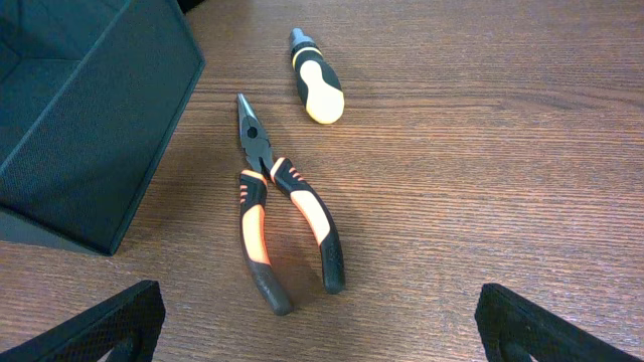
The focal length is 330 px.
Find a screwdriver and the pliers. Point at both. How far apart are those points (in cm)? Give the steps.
Screwdriver: pixel (318, 83), depth ≈ 22.1 cm
Pliers: pixel (278, 170), depth ≈ 20.6 cm
Difference in the image plane ≈ 6.4 cm
Depth difference = 22.1 - 20.6 = 1.5 cm
Distance = √(difference in the image plane² + depth difference²) = √(6.4² + 1.5²) = 6.6 cm
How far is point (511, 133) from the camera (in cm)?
21.9
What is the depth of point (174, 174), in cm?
23.4
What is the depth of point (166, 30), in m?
0.229
